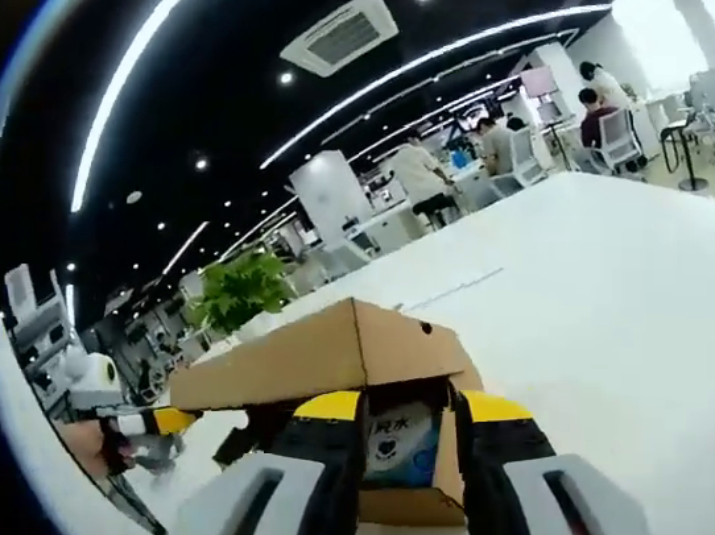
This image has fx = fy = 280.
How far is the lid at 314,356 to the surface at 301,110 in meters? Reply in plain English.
Somewhere around 3.97 metres.

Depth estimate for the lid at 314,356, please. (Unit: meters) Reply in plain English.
It's about 0.12 metres away.

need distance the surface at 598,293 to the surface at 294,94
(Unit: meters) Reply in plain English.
Best guess: 3.58 metres.

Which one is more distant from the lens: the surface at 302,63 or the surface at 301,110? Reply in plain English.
The surface at 301,110 is further.

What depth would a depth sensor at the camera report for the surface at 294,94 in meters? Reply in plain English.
The depth is 2.88 metres.

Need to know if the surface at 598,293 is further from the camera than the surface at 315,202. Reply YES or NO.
NO

